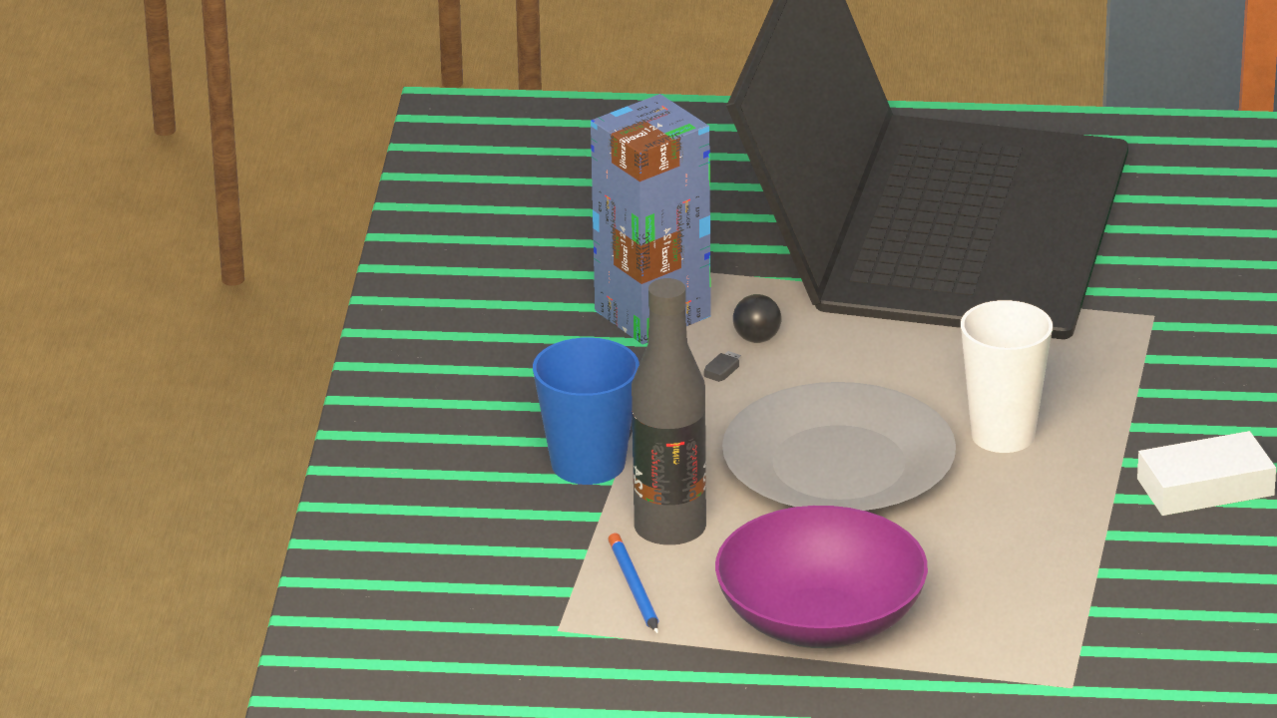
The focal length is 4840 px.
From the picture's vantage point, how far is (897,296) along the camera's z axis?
14.037 ft

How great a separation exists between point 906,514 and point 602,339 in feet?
0.97

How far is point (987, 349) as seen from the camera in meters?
4.03

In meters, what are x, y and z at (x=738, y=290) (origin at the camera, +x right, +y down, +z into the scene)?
(0.089, -0.061, 4.313)

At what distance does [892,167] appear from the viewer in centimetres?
446.8

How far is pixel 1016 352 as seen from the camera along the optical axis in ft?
13.20

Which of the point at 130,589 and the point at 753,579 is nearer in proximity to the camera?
the point at 753,579

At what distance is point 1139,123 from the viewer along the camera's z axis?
455.3cm

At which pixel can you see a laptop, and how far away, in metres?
(913, 185), 4.436 metres

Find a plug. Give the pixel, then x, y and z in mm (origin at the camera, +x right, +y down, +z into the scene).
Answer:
(722, 366), at (73, 6, 4192)

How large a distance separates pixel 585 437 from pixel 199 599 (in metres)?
1.36

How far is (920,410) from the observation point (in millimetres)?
4113

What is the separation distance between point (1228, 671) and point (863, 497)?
37.0cm

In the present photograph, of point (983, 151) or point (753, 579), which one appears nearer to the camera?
point (753, 579)

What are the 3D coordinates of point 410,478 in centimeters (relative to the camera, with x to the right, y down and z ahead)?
(-19.2, 10.0, 407.2)

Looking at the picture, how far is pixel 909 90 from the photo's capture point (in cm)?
622.4

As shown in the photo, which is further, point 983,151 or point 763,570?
point 983,151

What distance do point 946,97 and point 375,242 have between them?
1.94 m

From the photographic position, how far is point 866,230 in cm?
437.3
